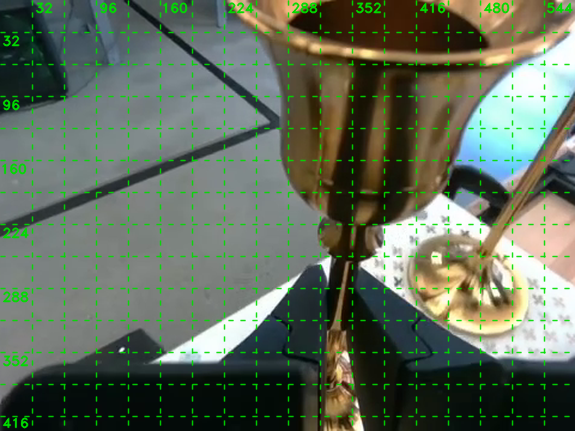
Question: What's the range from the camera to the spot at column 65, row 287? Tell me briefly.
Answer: It's roughly 1.384 m from the lens.

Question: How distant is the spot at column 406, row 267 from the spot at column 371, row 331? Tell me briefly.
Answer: I'd say 0.175 m.

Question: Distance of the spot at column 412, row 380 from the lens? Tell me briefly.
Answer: It's 0.054 m away.

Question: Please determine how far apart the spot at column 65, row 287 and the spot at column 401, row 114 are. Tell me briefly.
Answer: It comes to 1.571 m.

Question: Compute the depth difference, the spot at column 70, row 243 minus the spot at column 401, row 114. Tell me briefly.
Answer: That's about 1.469 m.

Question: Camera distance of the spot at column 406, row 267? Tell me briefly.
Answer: Depth: 0.237 m.

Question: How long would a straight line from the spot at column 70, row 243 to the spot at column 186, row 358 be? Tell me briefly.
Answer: Around 1.549 m, point to point.

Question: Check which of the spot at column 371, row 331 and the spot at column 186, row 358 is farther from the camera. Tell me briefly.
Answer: The spot at column 186, row 358, I'd say.

